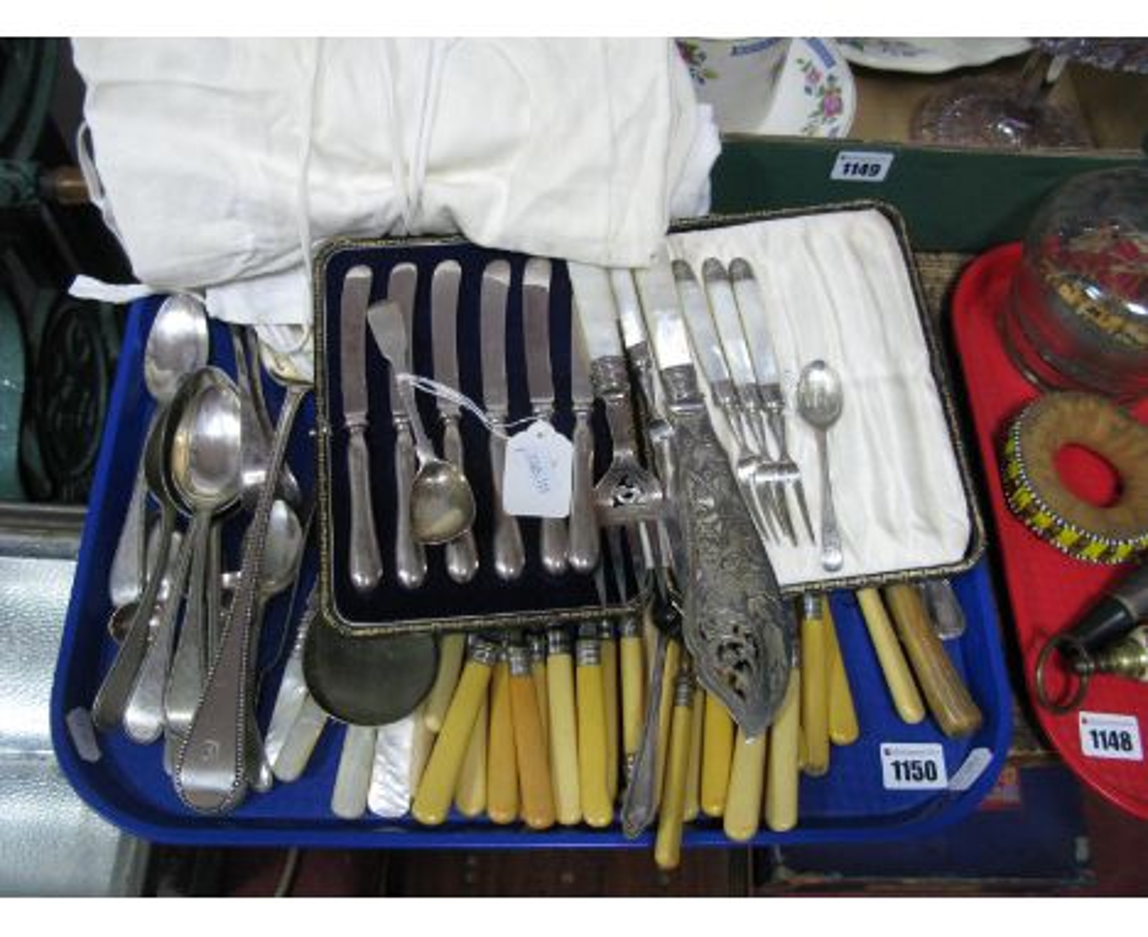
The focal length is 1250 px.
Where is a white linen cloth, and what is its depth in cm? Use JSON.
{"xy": [383, 153], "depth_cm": 63.5}
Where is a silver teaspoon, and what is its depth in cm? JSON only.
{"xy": [820, 420], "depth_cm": 64.5}
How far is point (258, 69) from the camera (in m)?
0.622
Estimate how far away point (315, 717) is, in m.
0.638
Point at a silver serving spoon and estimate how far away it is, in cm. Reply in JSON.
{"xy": [229, 668], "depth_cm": 61.1}
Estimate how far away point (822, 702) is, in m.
0.638
